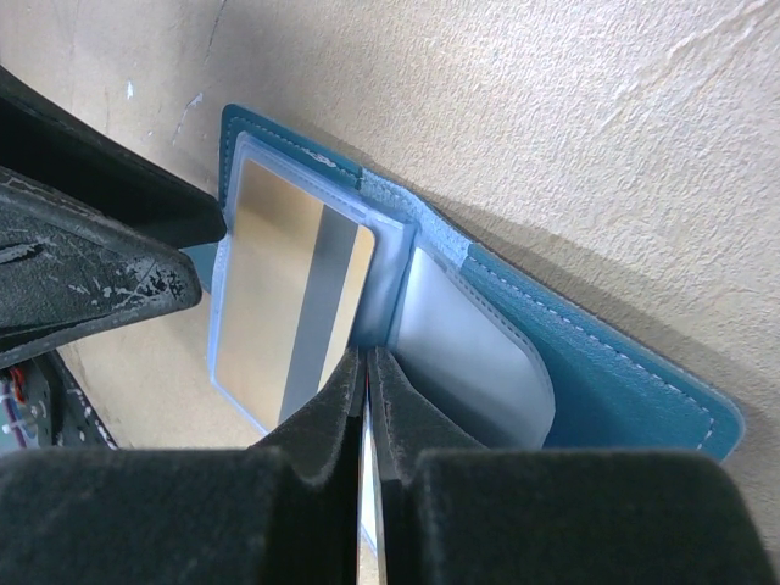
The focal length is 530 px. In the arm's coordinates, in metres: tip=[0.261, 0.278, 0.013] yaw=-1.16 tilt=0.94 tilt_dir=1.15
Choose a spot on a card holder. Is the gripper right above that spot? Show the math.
Card holder: at (634, 402)
Going straight down, the gripper lands at: (381, 350)
Gap right in the picture ≈ 0.070 m
Gap up in the picture ≈ 0.006 m (as if seen from straight overhead; perspective puts the point's pixel below the landing spot)
Picture right, in the arm's axes = (cos(yaw), sin(yaw)) = (cos(-1.16), sin(-1.16)) = (0.399, -0.917)
Picture up, in the arm's axes = (-sin(yaw), cos(yaw)) = (0.917, 0.399)
Move = gap right × picture right + gap up × picture up = 0.070 × (0.399, -0.917) + 0.006 × (0.917, 0.399) = (0.033, -0.062) m
Goal = tip + move = (0.261, 0.278) + (0.033, -0.062) = (0.294, 0.216) m
Distance to move = √(0.033² + (-0.062)²) = 0.070 m
Lined up (within 0.02 m)? 0.070 ≥ 0.02, so no
